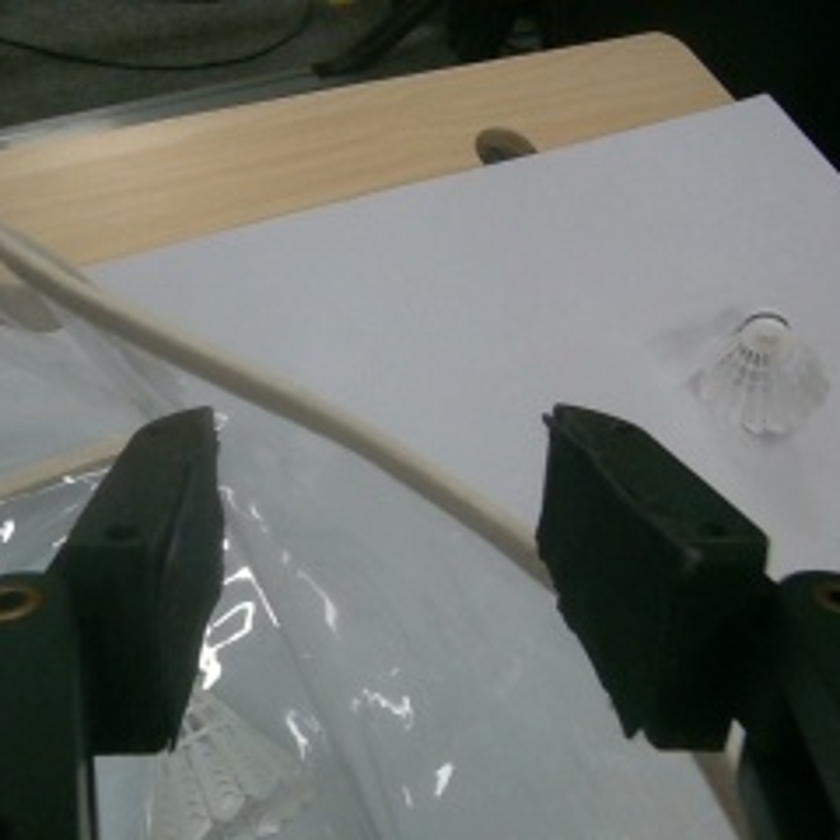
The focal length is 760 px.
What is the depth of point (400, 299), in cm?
41.2
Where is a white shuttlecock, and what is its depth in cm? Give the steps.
Position in the image: (764, 386)
Edge pixels: (727, 344), (802, 418)
Apparent size = √((802 - 727)² + (418 - 344)²) = 105 px
True size ≈ 5.9 cm
Depth = focal length × true size / apparent size = 760 × 5.9 / 105 = 42.7 cm
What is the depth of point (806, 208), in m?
0.54
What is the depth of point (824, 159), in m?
0.57
